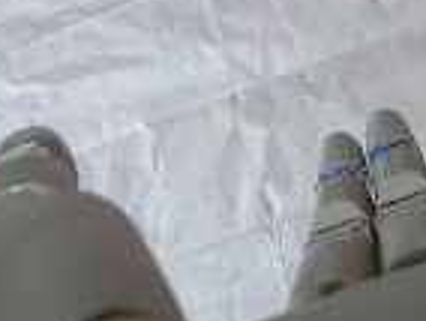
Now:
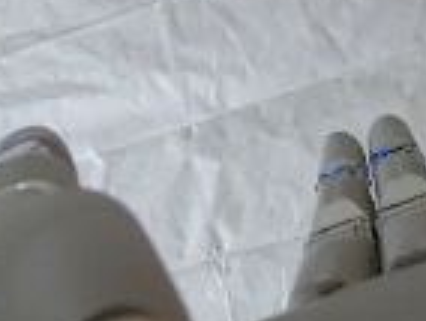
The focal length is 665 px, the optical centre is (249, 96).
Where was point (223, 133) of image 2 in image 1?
[270, 100]
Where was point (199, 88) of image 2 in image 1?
[244, 56]
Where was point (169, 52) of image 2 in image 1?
[213, 22]
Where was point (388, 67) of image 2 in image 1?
out of view
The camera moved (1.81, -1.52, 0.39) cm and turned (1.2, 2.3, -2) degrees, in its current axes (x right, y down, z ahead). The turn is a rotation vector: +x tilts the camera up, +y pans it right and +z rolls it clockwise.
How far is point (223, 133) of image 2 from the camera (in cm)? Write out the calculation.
Match in image 1: (270, 100)
Lens distortion: small
Corrected for the turn = (270, 100) rotated by (-1.2, -2.3, 2) degrees = (243, 114)
Shift in x = 243 − 223 = 20 px
Pixels from centre = 243 − 249 = -6 px
Depth = (focal length × move right − pixels from centre × move ahead) / shift = (665 × 1.81 − (-6) × 0.39) / 20 = (1203.65 − (-2.34)) / 20 = 1205.99 / 20 = 60.3 cm
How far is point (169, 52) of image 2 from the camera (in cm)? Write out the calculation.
Match in image 1: (213, 22)
Lens distortion: small, but non-square pixels can throw off triangulation
Depth ≈ 63.2 cm
